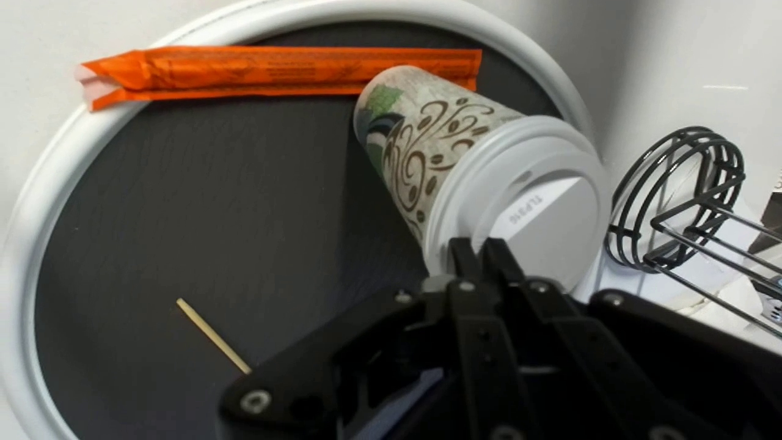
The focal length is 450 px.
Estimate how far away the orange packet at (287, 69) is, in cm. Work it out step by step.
Physical size ≈ 21.2 cm
Edge pixels: (80, 81), (481, 59)
Size in the image = sqrt((481 - 80)^2 + (81 - 59)^2) = 402 px
Depth = focal length * physical size / size in the image = 450 * 21.2 / 402 = 23.7 cm
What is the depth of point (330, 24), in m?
0.241
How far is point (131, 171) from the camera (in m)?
0.238
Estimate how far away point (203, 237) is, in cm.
27.1
